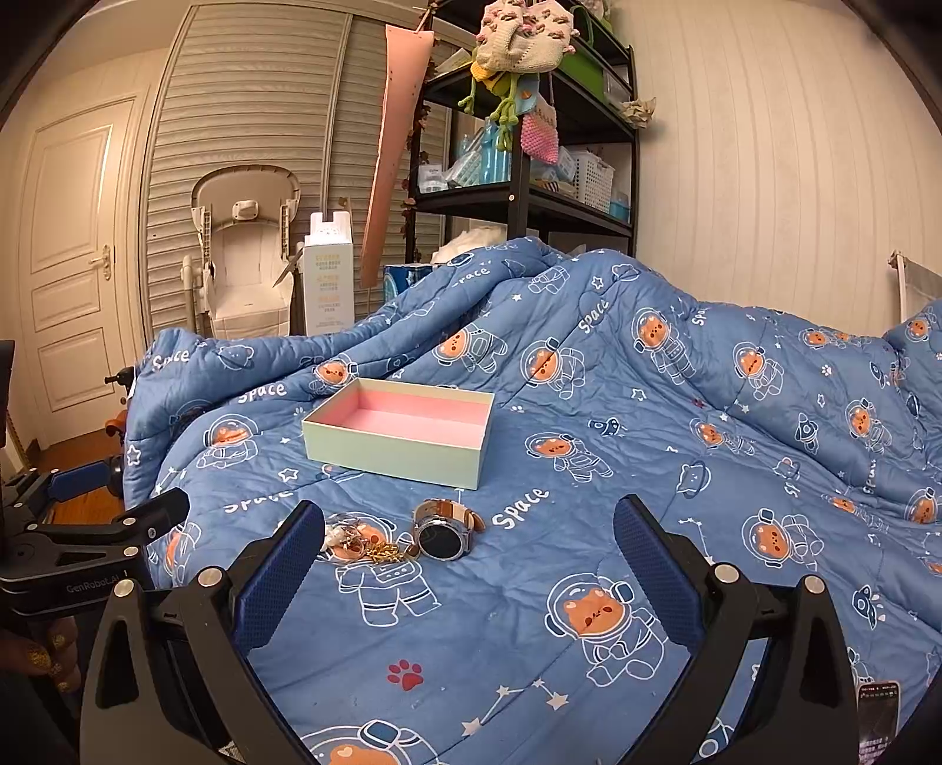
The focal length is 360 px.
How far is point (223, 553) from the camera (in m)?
0.222
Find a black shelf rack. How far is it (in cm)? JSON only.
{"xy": [515, 203], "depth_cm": 80.4}
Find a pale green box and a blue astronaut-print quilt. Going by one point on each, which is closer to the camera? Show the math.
Pale green box: at (413, 455), depth ≈ 35.5 cm
Blue astronaut-print quilt: at (776, 439), depth ≈ 42.7 cm
Comparison: 35.5 < 42.7
Closer: pale green box
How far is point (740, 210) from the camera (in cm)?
93.9
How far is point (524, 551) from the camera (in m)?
0.279
